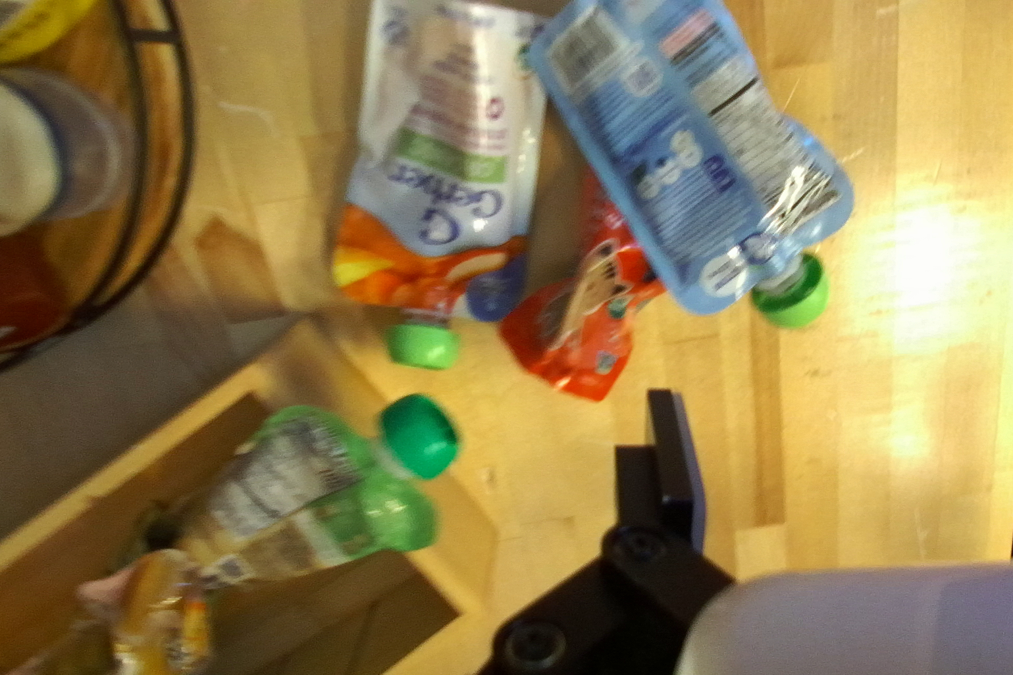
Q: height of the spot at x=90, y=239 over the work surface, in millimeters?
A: 27
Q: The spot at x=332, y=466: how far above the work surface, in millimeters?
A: 74
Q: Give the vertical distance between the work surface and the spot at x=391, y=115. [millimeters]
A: 17
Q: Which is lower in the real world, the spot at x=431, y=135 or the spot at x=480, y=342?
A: spot at x=480, y=342
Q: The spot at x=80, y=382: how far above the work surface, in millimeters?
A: 0
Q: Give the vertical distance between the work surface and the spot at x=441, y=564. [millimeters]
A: 63
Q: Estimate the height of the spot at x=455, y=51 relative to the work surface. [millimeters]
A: 34
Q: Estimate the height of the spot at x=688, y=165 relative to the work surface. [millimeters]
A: 38
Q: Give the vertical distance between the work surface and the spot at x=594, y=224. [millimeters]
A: 30
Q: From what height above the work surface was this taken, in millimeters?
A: 309
